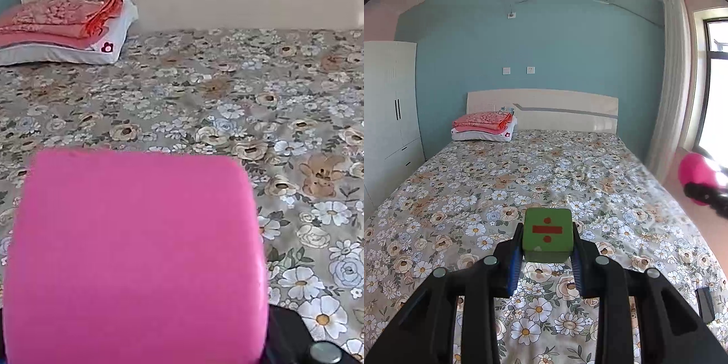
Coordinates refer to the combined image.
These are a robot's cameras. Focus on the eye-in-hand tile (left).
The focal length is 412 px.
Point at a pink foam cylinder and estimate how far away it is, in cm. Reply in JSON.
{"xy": [135, 274], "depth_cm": 8.1}
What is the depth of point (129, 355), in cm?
8.0
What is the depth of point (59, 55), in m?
1.629
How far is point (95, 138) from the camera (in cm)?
110.7
